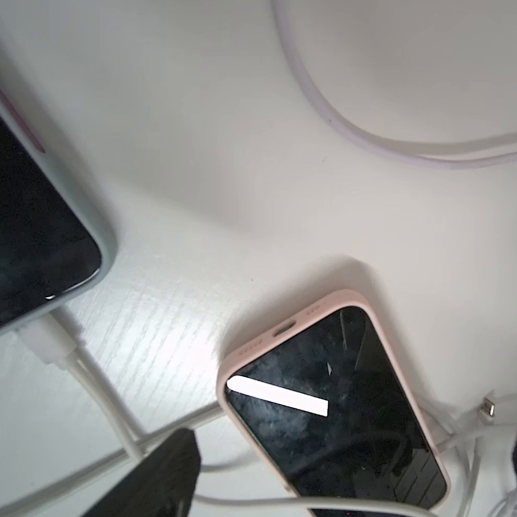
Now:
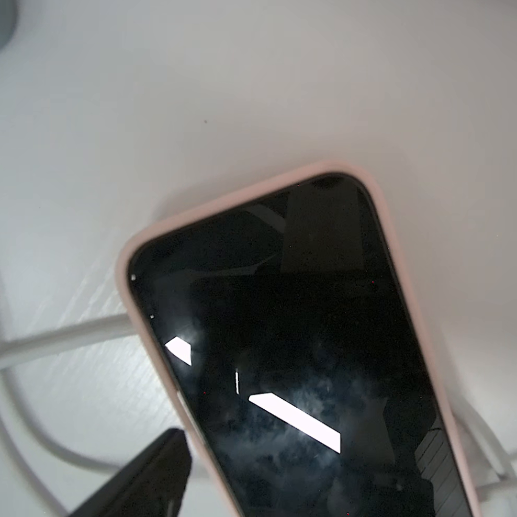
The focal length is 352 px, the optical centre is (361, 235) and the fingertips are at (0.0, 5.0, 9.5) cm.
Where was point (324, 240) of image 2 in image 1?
[343, 343]
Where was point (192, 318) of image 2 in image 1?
[266, 405]
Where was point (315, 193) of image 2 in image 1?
[335, 318]
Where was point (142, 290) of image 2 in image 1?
[233, 396]
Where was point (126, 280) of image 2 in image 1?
[224, 391]
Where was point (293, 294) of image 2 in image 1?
[327, 375]
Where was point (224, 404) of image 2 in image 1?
[289, 446]
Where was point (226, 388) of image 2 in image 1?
[290, 437]
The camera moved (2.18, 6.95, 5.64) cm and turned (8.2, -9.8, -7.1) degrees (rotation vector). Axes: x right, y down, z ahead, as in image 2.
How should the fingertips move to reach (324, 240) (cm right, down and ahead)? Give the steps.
Same point in image 1: (343, 343)
Lens distortion: small
Corrected for the turn = (343, 343) rotated by (-8.2, 9.8, 7.1) degrees = (387, 402)
Shift in y = 402 - 240 = 162 px
Pixels from centre = 402 - 235 = 167 px
Depth = (focal length × move down - pixels from centre × move ahead) / shift = (352 × 6.95 - 167 × 5.64) / 162 = (2446.4 - 941.88) / 162 = 1504.52 / 162 = 9.3 cm
Right of the camera = (x - centre x) × depth / focal length = (324 - 361) × 9.3 / 352 = -1.0 cm
Down from the camera = (y - centre y) × depth / focal length = (240 - 235) × 9.3 / 352 = 0.1 cm
From the fingertips = (right, down, depth) - fingertips = (-1.0, 0.1, 9.3) - (0.0, 5.0, 9.5) = (-1.0, -4.9, -0.2) cm
Between the fingers? no
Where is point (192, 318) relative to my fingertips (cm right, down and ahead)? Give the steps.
Same point in image 1: (266, 405)
Lens distortion: small, but non-square pixels can throw off triangulation
Depth by eye ≈ 10.3 cm
Right of the camera = (x - centre x) × depth / focal length = (192 - 361) × 10.3 / 352 = -4.9 cm
Down from the camera = (y - centre y) × depth / focal length = (318 - 235) × 10.3 / 352 = 2.4 cm
From the fingertips = (right, down, depth) - fingertips = (-4.9, 2.4, 10.3) - (0.0, 5.0, 9.5) = (-4.9, -2.6, 0.8) cm
Between the fingers? no
